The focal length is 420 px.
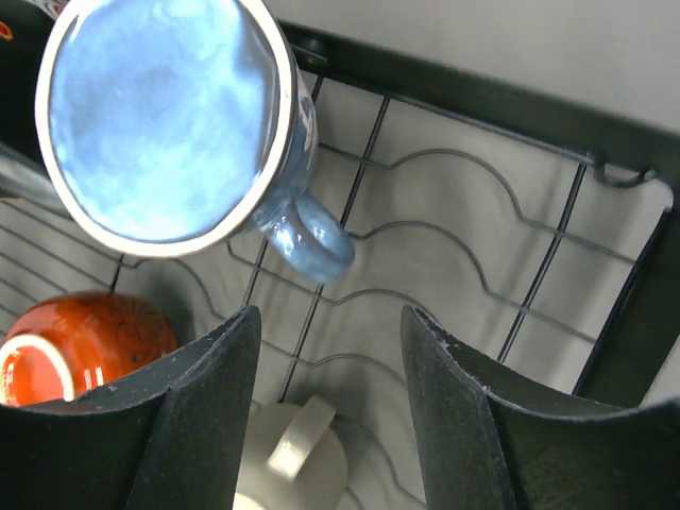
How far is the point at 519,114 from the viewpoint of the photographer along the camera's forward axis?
15.6cm

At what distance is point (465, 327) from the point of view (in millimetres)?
190

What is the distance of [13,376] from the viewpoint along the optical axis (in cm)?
19.3

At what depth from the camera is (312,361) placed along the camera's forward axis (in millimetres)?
214

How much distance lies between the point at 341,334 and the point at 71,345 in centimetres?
12.6

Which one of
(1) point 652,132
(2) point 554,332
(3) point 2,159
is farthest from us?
(2) point 554,332

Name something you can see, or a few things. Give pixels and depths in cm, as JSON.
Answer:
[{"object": "orange cup", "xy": [85, 340], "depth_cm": 19.2}, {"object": "beige mug", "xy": [292, 457], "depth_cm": 17.0}]

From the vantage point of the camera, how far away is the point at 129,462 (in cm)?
5.6

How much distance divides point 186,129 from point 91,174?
1.55 inches

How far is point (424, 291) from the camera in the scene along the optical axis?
19.5 cm

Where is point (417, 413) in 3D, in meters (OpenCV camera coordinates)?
(0.022, 0.045, 0.120)

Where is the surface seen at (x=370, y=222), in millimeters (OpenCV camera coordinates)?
(15, -17, 202)

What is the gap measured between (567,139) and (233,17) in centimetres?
13.0

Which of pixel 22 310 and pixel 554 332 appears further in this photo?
pixel 22 310

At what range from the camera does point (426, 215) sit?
194 millimetres

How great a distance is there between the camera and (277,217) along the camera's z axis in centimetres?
15.0

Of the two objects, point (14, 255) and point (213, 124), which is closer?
point (213, 124)

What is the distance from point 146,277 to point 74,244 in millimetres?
63
